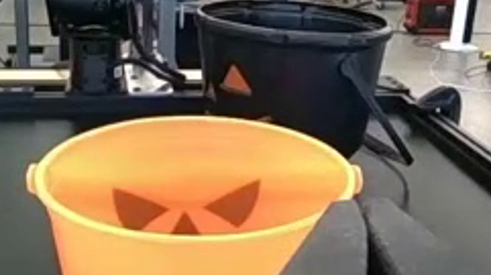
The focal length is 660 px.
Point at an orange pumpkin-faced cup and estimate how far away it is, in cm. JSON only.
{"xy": [188, 200], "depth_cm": 38.0}
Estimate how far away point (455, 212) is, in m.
0.55
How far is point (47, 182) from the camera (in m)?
0.30
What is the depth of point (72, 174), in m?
0.33
